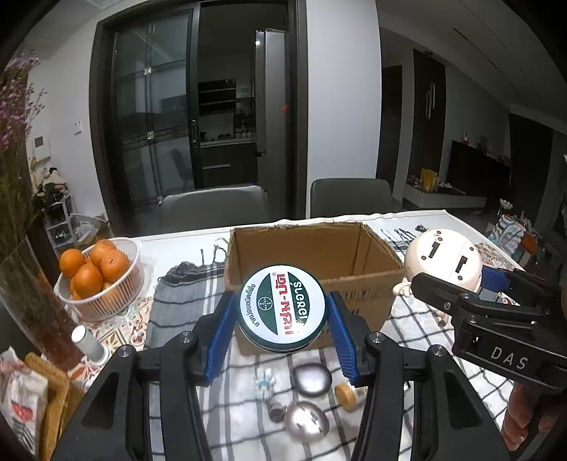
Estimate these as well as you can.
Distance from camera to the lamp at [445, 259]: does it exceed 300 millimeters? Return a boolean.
false
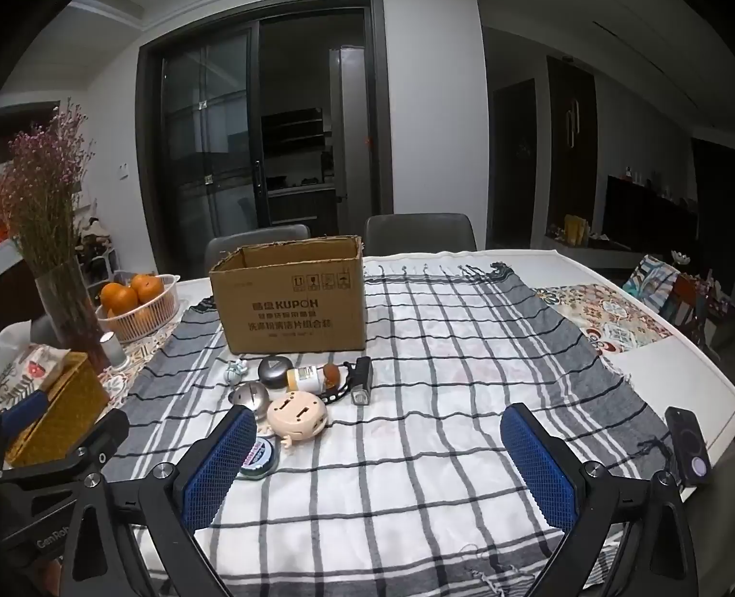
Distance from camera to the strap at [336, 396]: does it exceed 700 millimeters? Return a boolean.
false
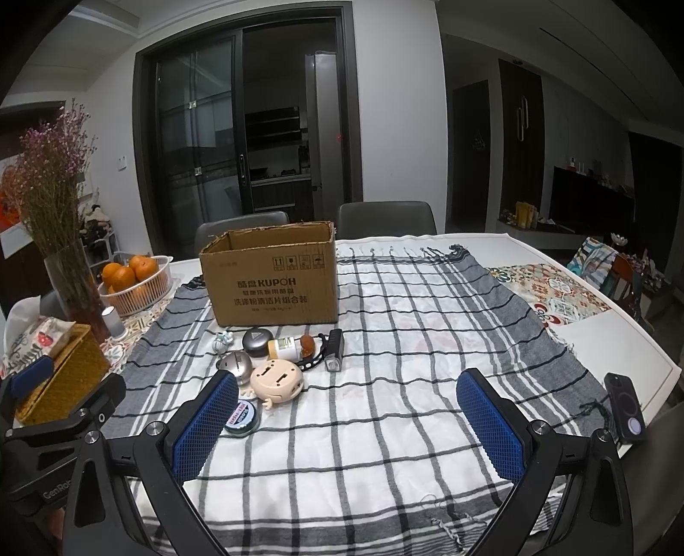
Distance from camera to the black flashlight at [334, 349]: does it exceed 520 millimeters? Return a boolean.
false
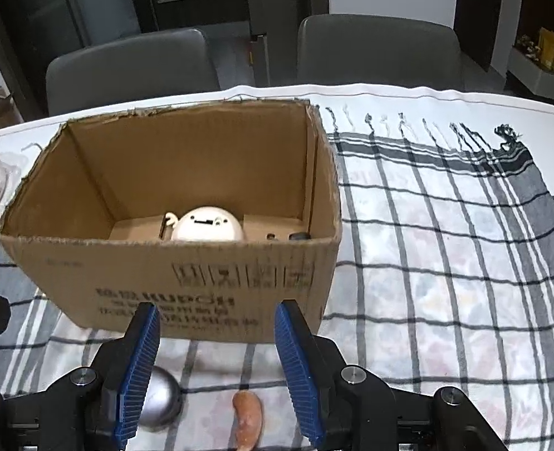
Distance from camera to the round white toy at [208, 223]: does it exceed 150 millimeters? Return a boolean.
true
